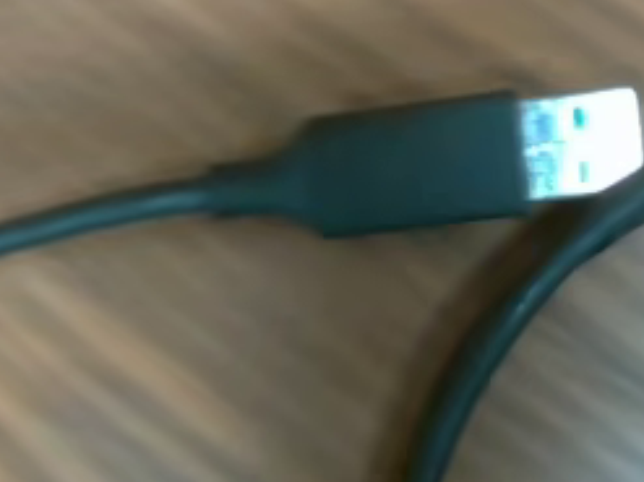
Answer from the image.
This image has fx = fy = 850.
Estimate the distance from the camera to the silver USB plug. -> 9.8 cm.
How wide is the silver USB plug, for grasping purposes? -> Maybe 1.4 cm.
